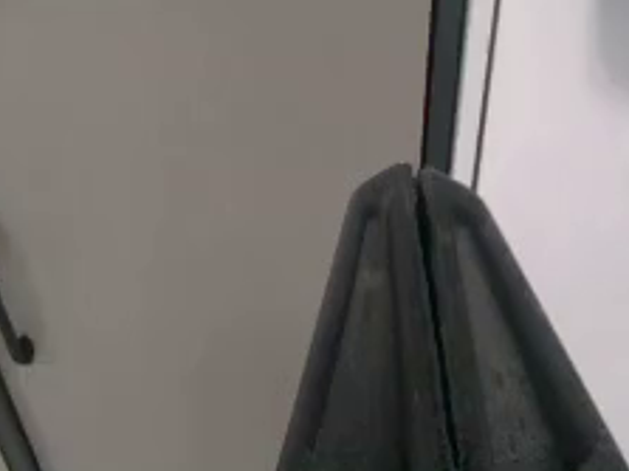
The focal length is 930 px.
Pixel <224, 196> — depth?
Around 34.8 cm.
Estimate depth: pixel <475, 21>.
Around 30.6 cm.
Tell me which of pixel <88, 339> and pixel <173, 29> is more distant from the lens.
Pixel <88, 339>.
Estimate the distance between the camera and pixel <303, 170>.
Around 34.0 cm.
How far do you reckon pixel <176, 190> is from pixel <401, 46>?
Around 10.1 cm.
How far does pixel <401, 46> lie from the point of view of this shot?
Around 30.6 cm.
Estimate how far from the lens pixel <176, 190> is.
Around 34.6 cm.
